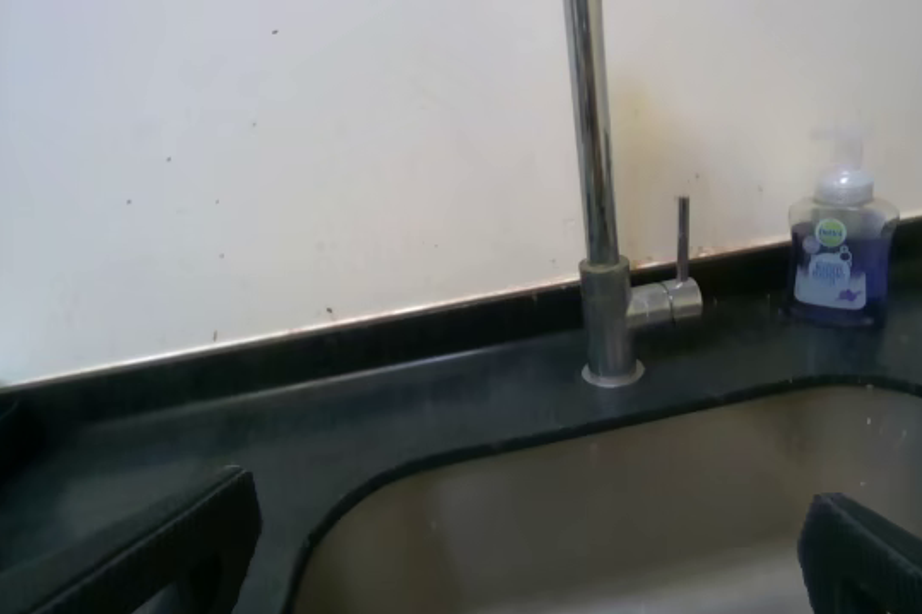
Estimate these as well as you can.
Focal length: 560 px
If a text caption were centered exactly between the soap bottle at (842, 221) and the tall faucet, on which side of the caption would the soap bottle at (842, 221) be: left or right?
right
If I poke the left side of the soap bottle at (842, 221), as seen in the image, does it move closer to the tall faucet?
no
